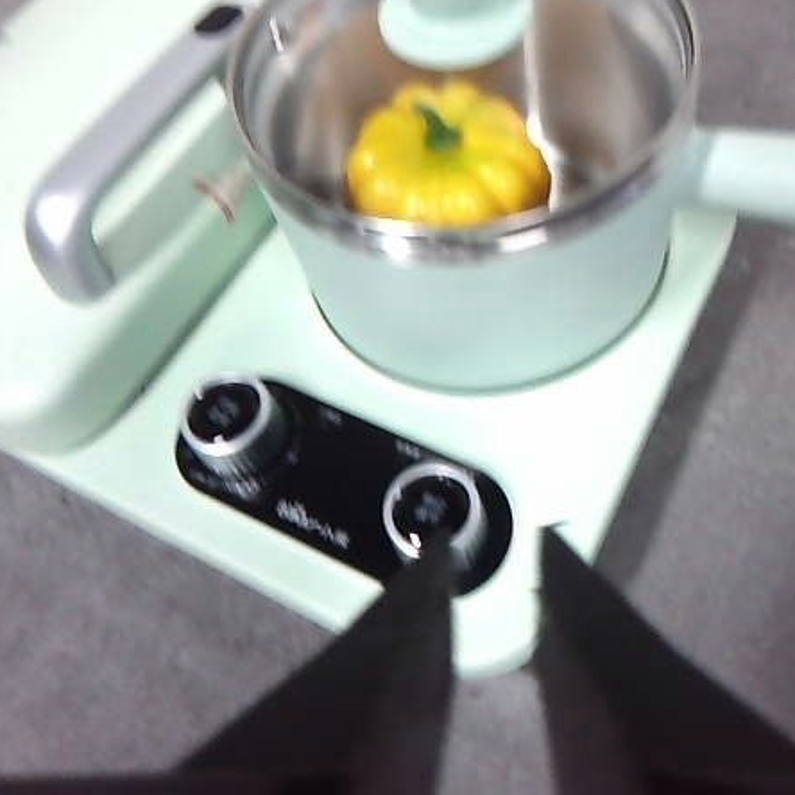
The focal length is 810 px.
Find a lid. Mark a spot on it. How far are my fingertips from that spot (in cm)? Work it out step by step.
Where the fingertips would meet: pixel (498, 556), depth ~ 12.3 cm
Lid: pixel (595, 68), depth ~ 30.0 cm
Forward = object depth - fingertip depth = 30.0 - 12.3 = 17.7 cm
Right of the fingertips ~ 3.7 cm
Down from the fingertips ~ -13.9 cm
Total distance = sqrt(forward**2 + right**2 + down**2) = sqrt(17.7**2 + 3.7**2 + (-13.9)**2) = 22.8 cm
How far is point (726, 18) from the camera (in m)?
0.49
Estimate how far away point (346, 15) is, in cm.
30.7
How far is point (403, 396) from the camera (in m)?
0.31
